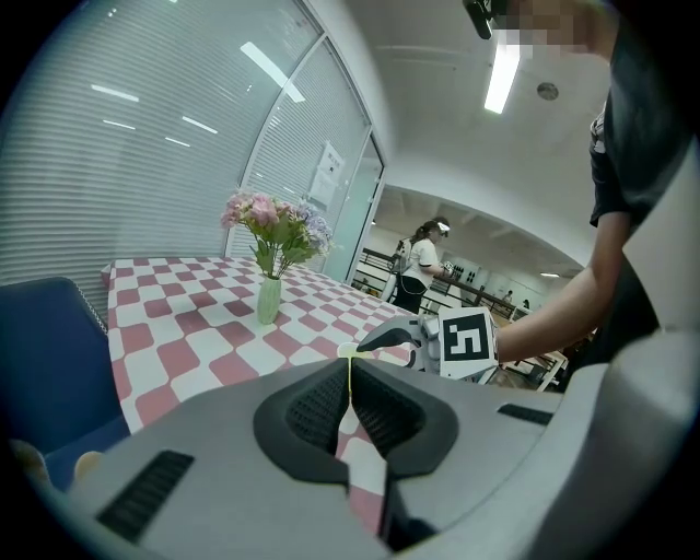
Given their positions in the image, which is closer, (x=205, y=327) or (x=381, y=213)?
(x=205, y=327)

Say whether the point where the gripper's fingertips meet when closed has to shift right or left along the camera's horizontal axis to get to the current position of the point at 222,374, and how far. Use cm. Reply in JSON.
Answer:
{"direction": "left", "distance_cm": 23.1}

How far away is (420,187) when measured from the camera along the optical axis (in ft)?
7.716

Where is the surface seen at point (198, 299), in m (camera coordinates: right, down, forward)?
(-0.443, 0.067, 0.376)

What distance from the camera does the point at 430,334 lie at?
195 mm

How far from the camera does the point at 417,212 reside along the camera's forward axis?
4.026 meters

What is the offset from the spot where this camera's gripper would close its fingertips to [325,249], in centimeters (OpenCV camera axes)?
(-7.1, -11.8, 28.7)

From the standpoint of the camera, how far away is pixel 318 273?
1117 millimetres

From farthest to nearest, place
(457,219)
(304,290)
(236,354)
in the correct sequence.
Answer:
(457,219) → (304,290) → (236,354)

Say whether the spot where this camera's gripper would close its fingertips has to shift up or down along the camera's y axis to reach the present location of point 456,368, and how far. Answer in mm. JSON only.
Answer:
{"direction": "down", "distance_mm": 49}

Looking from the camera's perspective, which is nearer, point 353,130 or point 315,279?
point 315,279

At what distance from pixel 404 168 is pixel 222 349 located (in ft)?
10.256

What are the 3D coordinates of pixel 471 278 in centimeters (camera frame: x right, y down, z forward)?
(320.7, 5.6, 380.2)

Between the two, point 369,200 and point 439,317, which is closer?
point 439,317

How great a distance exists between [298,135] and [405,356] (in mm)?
1355

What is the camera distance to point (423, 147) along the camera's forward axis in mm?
2265

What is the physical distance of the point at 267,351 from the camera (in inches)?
12.54

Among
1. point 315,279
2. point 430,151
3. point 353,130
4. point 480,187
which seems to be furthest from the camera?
point 430,151

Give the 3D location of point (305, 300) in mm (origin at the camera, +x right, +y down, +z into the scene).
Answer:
(-181, 96, 643)

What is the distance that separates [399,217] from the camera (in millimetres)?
4241

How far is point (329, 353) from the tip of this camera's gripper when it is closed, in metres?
0.316

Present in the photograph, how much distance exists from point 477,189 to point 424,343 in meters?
2.980

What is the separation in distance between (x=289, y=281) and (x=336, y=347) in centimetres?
48.1

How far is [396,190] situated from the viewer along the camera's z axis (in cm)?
264.9

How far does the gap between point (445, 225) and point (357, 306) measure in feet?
12.482

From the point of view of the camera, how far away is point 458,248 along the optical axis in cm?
376.8

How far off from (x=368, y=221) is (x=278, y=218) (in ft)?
8.002
